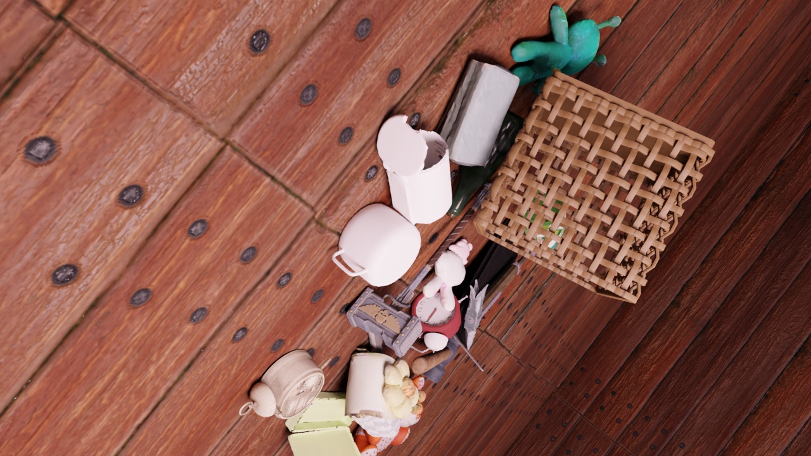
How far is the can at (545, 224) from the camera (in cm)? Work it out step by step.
Opposite edges: (561, 201), (540, 243)
Actual size across the line of sight ≈ 9.3 cm
Size in the image = √((561 − 540)² + (243 − 201)²) = 47 px
Focal length ≈ 580 px
Distance = focal length × actual size ÷ size in the image = 580 × 9.3 ÷ 47 = 114.8 cm
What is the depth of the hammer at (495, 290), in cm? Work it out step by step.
Opposite edges: (521, 256), (463, 346)
Actual size across the line of sight ≈ 20.7 cm
Size in the image = √((521 − 463)² + (346 − 256)²) = 107 px
Distance = focal length × actual size ÷ size in the image = 580 × 20.7 ÷ 107 = 112.2 cm
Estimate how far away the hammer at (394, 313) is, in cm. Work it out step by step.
Opposite edges: (350, 323), (490, 184)
Actual size across the line of sight ≈ 30.3 cm
Size in the image = √((490 − 350)² + (323 − 184)²) = 197 px
Distance = focal length × actual size ÷ size in the image = 580 × 30.3 ÷ 197 = 89.2 cm
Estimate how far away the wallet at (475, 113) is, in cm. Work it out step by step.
Opposite edges: (497, 65), (457, 164)
Actual size across the line of sight ≈ 13.8 cm
Size in the image = √((497 − 457)² + (164 − 65)²) = 107 px
Distance = focal length × actual size ÷ size in the image = 580 × 13.8 ÷ 107 = 74.8 cm
